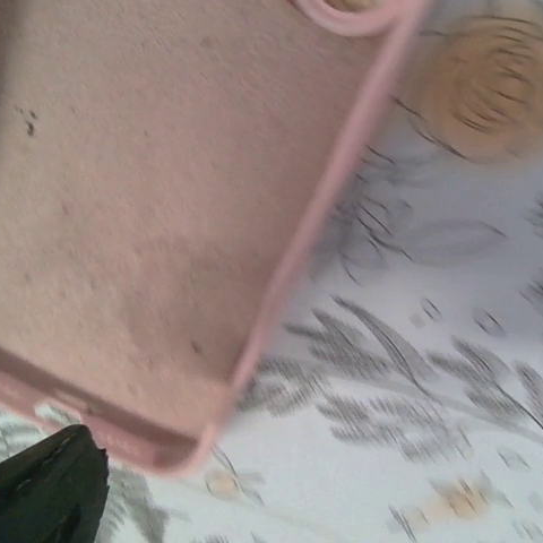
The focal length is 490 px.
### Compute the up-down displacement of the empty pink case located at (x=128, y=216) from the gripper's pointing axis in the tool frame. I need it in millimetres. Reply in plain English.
Looks like 36 mm up.

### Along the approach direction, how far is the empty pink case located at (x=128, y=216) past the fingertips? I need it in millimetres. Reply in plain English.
It's 34 mm.

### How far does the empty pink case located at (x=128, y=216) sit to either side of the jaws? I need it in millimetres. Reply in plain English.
That's 48 mm to the left.

